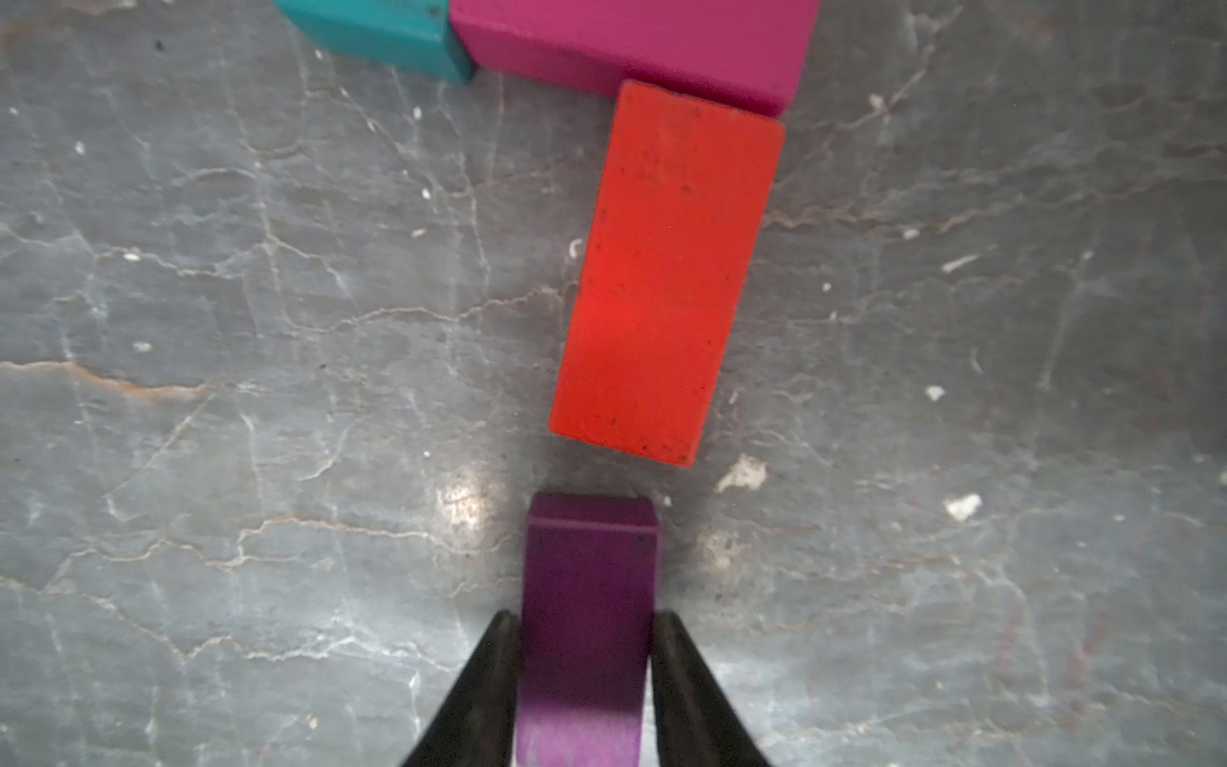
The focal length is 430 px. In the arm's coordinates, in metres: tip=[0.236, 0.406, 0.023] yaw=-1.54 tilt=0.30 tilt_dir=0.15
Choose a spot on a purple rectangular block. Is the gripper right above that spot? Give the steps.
Purple rectangular block: pixel (587, 564)
Going straight down, the gripper lands at: (597, 629)
Offset right in the picture ≈ -0.001 m
Offset up in the picture ≈ 0.018 m
Picture right, in the arm's axes = (cos(yaw), sin(yaw)) = (cos(-1.54), sin(-1.54)) = (0.031, -1.000)
Picture up, in the arm's axes = (-sin(yaw), cos(yaw)) = (1.000, 0.031)
Move = offset right × picture right + offset up × picture up = -0.001 × (0.031, -1.000) + 0.018 × (1.000, 0.031) = (0.018, 0.002) m
Goal = tip + move = (0.236, 0.406) + (0.018, 0.002) = (0.254, 0.408) m
Length of the move = √(0.018² + 0.002²) = 0.018 m
Lined up (within 0.02 m)? 0.018 < 0.02, so yes
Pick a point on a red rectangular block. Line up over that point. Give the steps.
Red rectangular block: pixel (663, 272)
Going straight down, the gripper lands at: (597, 629)
Offset right in the picture ≈ 0.012 m
Offset up in the picture ≈ 0.072 m
Picture right, in the arm's axes = (cos(yaw), sin(yaw)) = (cos(-1.54), sin(-1.54)) = (0.031, -1.000)
Picture up, in the arm's axes = (-sin(yaw), cos(yaw)) = (1.000, 0.031)
Move = offset right × picture right + offset up × picture up = 0.012 × (0.031, -1.000) + 0.072 × (1.000, 0.031) = (0.072, -0.010) m
Goal = tip + move = (0.236, 0.406) + (0.072, -0.010) = (0.308, 0.396) m
Length of the move = √(0.072² + (-0.010)²) = 0.073 m
Lined up already (within 0.02 m)? 0.073 ≥ 0.02, so no
